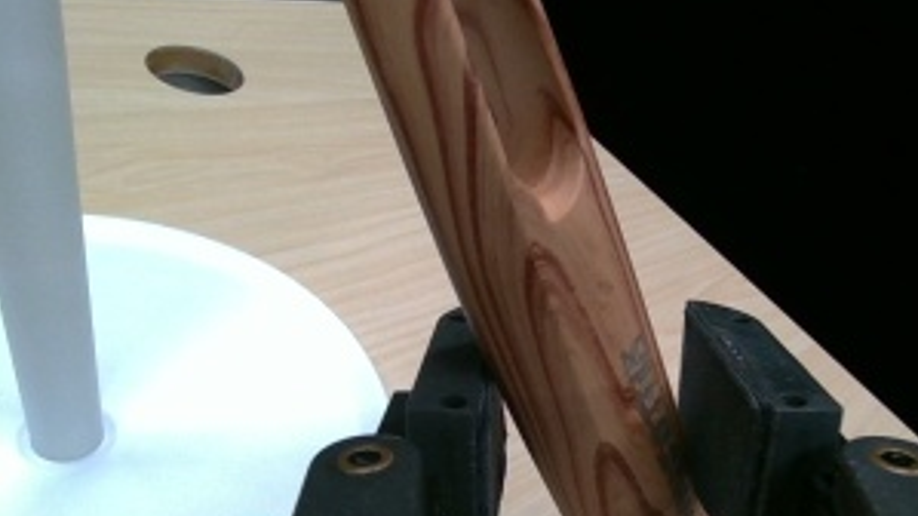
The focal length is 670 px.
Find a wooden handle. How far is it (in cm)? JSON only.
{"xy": [462, 50], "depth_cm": 7.3}
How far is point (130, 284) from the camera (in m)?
0.25
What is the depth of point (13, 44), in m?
0.12
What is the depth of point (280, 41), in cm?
43.1
